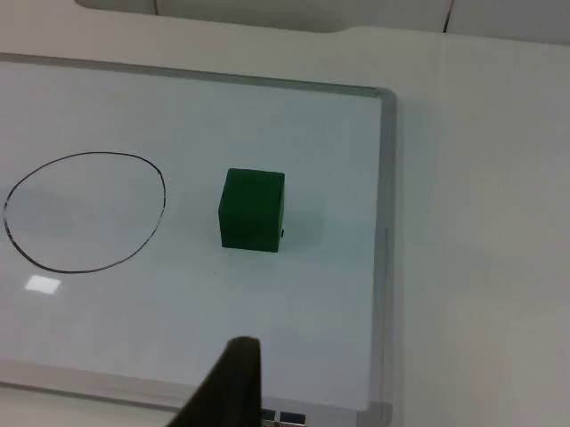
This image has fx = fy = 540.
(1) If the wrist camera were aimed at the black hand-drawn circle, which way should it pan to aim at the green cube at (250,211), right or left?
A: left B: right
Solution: B
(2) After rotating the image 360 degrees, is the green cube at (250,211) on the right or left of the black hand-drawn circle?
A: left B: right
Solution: B
